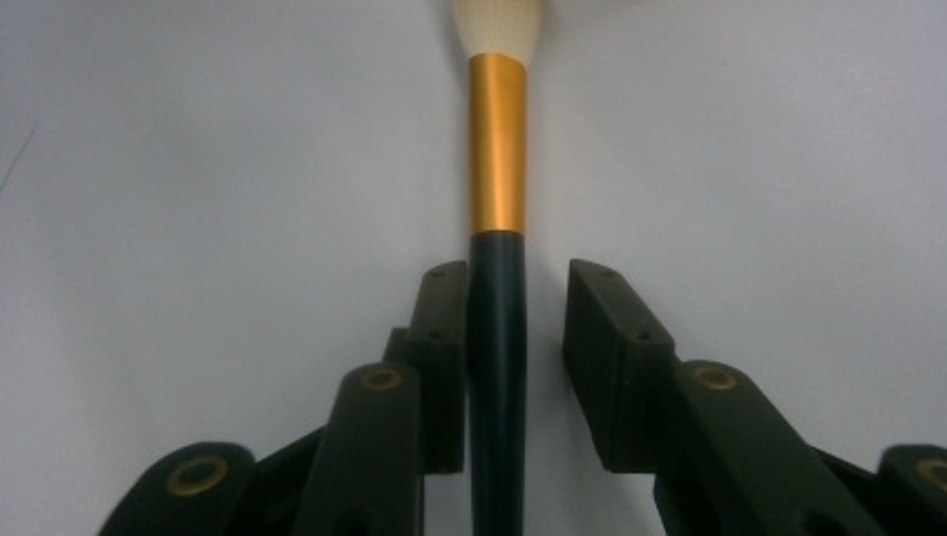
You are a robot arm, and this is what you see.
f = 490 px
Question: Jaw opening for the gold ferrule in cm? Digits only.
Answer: 1.1

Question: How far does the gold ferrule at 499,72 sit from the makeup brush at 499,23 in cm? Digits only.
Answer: 1.3

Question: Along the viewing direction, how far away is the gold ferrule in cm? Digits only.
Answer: 9.9

